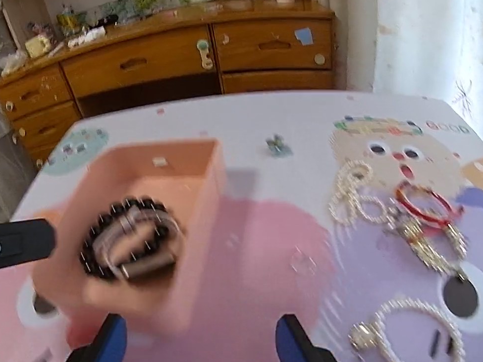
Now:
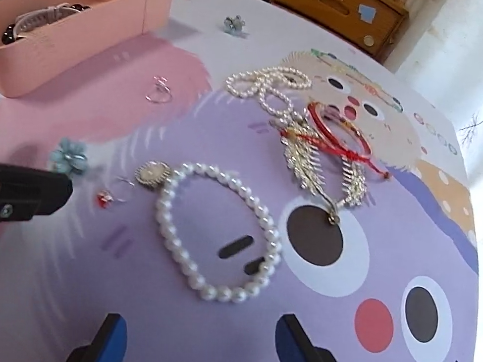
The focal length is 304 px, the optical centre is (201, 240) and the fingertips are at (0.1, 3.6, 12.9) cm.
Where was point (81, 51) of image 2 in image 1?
[202, 258]
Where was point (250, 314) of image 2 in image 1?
out of view
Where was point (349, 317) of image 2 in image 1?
out of view
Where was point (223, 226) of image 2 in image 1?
[420, 336]
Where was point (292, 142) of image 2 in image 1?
[417, 244]
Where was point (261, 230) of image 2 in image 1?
[438, 321]
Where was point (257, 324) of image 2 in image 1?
out of view
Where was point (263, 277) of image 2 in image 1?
[459, 350]
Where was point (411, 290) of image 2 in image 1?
out of view
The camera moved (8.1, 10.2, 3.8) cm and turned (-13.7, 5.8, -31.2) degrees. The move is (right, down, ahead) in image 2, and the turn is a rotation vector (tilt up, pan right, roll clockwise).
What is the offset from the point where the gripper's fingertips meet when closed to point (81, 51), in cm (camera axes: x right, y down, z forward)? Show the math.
Match in image 1: (202, 258)
Lens distortion: too large to triangulate
Depth by eye ≈ 19.4 cm
Right of the camera ≈ -9.6 cm
Down from the camera ≈ -15.1 cm
From the fingertips = (right, down, depth) - fingertips = (-9.6, -15.1, 19.4) - (0.1, 3.6, 12.9) = (-9.7, -18.7, 6.5) cm
Between the fingers? no
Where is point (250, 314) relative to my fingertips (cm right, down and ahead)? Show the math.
Match in image 1: out of view, so can't triangulate
Depth by eye ≈ 14.5 cm
Right of the camera ≈ 2.4 cm
Down from the camera ≈ 3.7 cm
From the fingertips = (right, down, depth) - fingertips = (2.4, 3.7, 14.5) - (0.1, 3.6, 12.9) = (2.3, 0.1, 1.6) cm
Between the fingers? no
